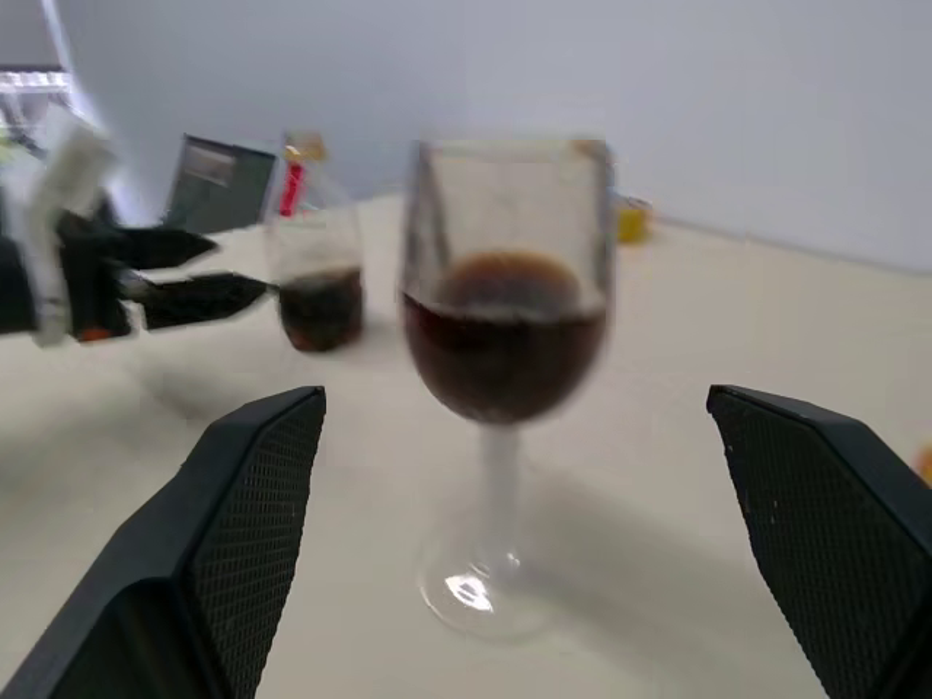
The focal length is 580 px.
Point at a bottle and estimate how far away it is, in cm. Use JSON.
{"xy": [315, 254], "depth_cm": 39.6}
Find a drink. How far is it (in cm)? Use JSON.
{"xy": [322, 302], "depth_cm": 41.1}
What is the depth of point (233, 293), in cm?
34.1
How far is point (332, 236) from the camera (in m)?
0.399
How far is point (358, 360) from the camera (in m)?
0.424
